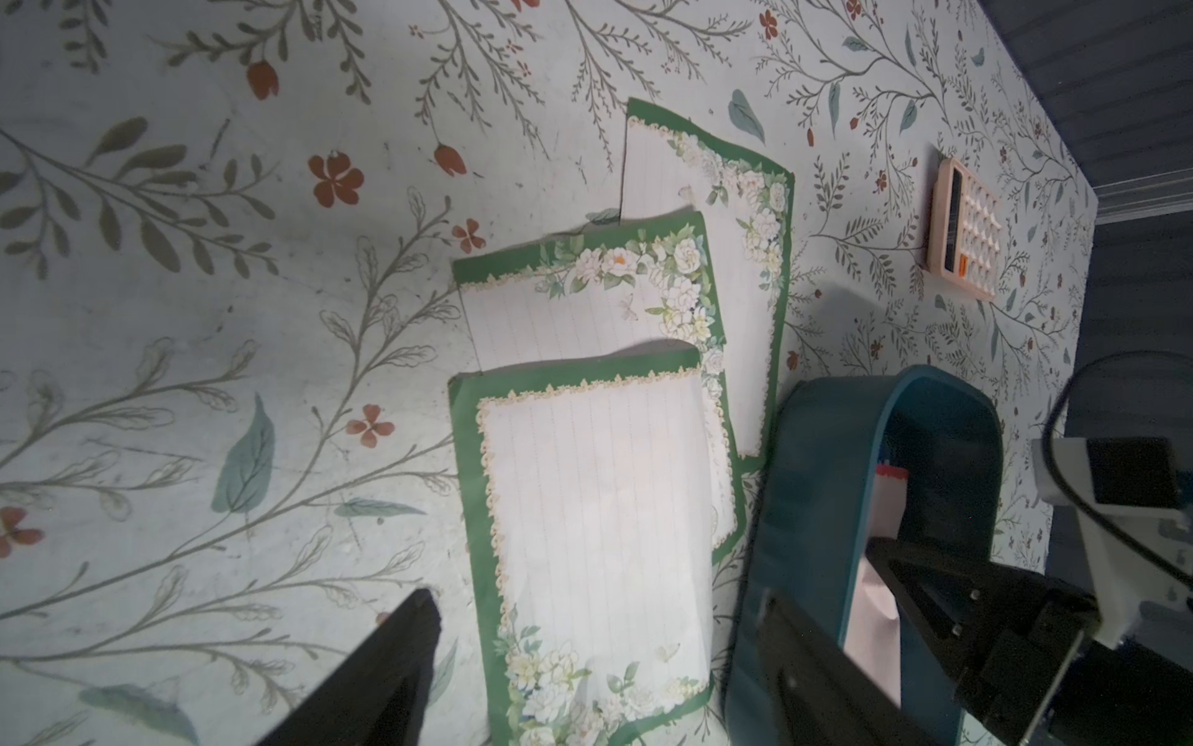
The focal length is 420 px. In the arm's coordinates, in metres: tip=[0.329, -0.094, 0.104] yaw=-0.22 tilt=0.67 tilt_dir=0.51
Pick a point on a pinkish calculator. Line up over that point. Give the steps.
Pinkish calculator: at (964, 232)
Going straight down, the gripper lands at: (487, 498)
Error right in the picture ≈ 0.379 m
Error up in the picture ≈ 0.145 m
Picture right, in the arm's axes = (cos(yaw), sin(yaw)) = (cos(-0.22), sin(-0.22)) = (0.976, -0.218)
Picture up, in the arm's axes = (-sin(yaw), cos(yaw)) = (0.218, 0.976)
Move = error right · picture right + error up · picture up = 0.379 · (0.976, -0.218) + 0.145 · (0.218, 0.976) = (0.402, 0.059) m
Target = tip + move = (0.329, -0.094) + (0.402, 0.059) = (0.731, -0.035) m
Length of the move = √(0.402² + 0.059²) = 0.406 m
Already lined up (within 0.02 m)? 0.406 ≥ 0.02, so no
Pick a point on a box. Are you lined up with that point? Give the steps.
Box: at (813, 485)
Going straight down, the gripper lands at: (487, 498)
Error right in the picture ≈ 0.163 m
Error up in the picture ≈ -0.011 m, after correcting for the viewing angle (in raw pixels, the point is above the landing spot)
Picture right, in the arm's axes = (cos(yaw), sin(yaw)) = (cos(-0.22), sin(-0.22)) = (0.976, -0.218)
Picture up, in the arm's axes = (-sin(yaw), cos(yaw)) = (0.218, 0.976)
Move = error right · picture right + error up · picture up = 0.163 · (0.976, -0.218) + (-0.011) · (0.218, 0.976) = (0.157, -0.046) m
Target = tip + move = (0.329, -0.094) + (0.157, -0.046) = (0.486, -0.140) m
Length of the move = √(0.157² + (-0.046)²) = 0.164 m
Lined up (within 0.02 m)? 0.164 ≥ 0.02, so no
